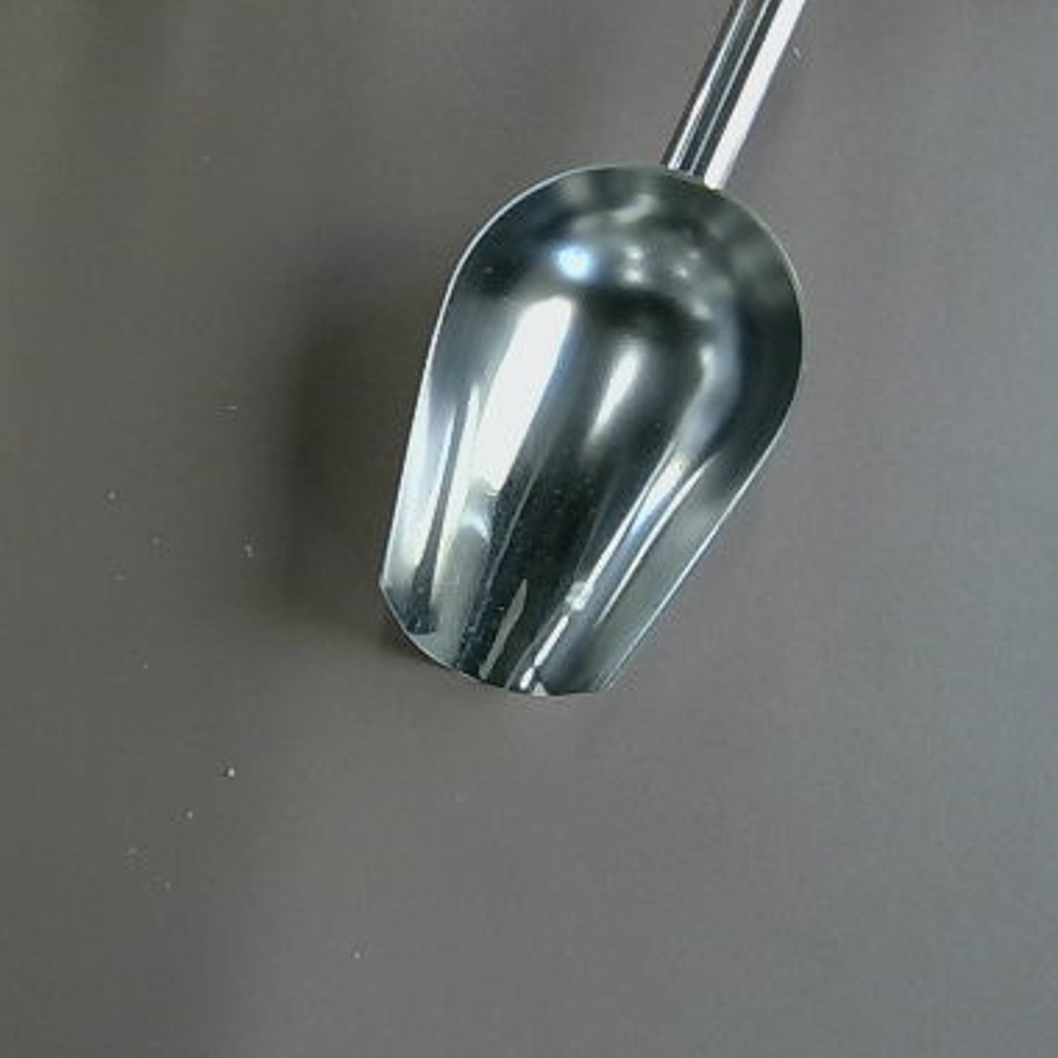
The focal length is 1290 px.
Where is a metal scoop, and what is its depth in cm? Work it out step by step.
Location: (611, 380)
Edge pixels: (506, 685), (733, 6)
Size in pixels = sqrt((733 - 506)^2 + (685 - 6)^2) = 716 px
Actual size ≈ 19.4 cm
Distance from the camera = focal length * actual size / size in pixels = 1290 * 19.4 / 716 = 35.0 cm
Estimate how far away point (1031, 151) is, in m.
0.389
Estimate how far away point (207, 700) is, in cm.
36.8
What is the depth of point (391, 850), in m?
0.362
